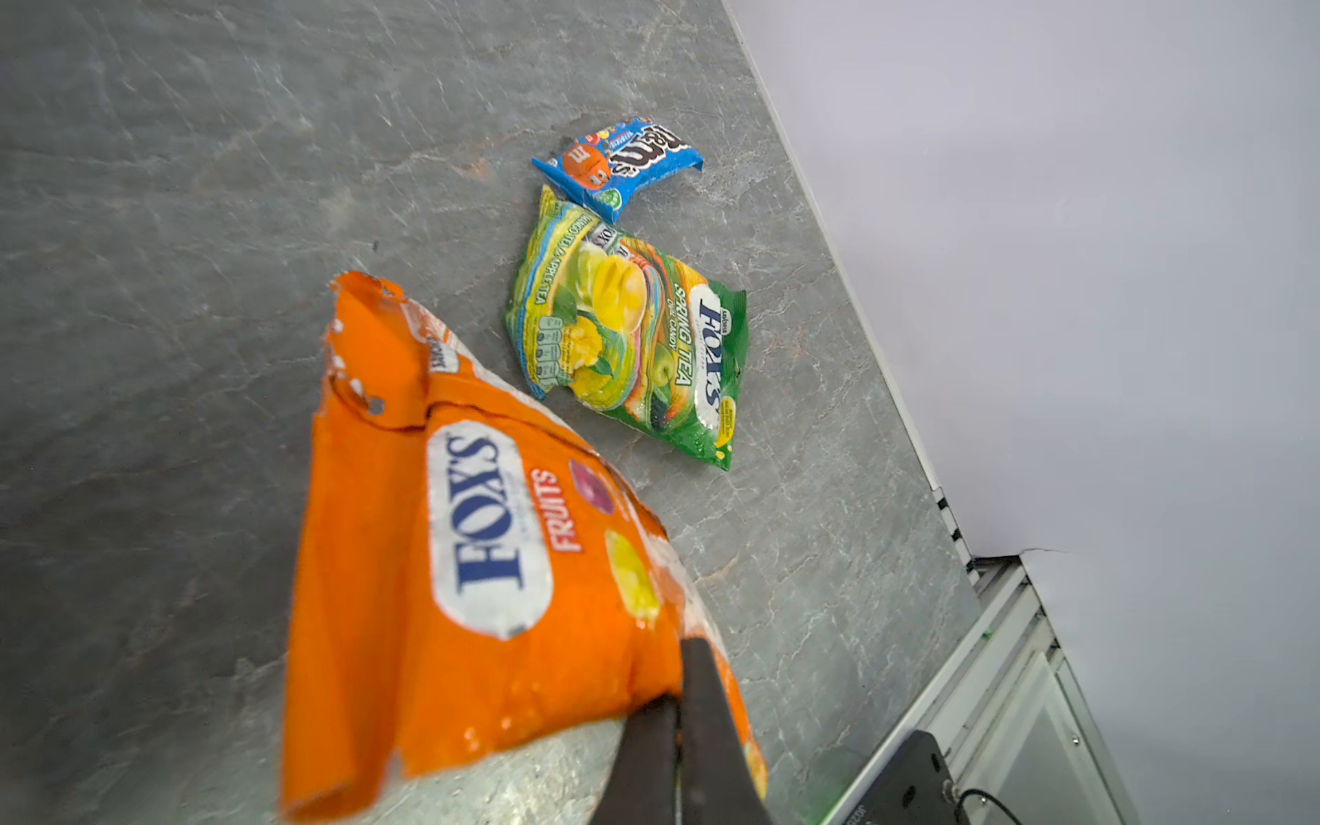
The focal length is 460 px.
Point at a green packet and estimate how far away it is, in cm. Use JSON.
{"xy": [621, 324], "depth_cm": 24.8}
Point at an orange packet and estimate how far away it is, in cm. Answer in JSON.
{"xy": [497, 606], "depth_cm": 6.1}
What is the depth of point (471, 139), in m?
0.28
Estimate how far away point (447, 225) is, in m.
0.26
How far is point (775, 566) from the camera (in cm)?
30.2
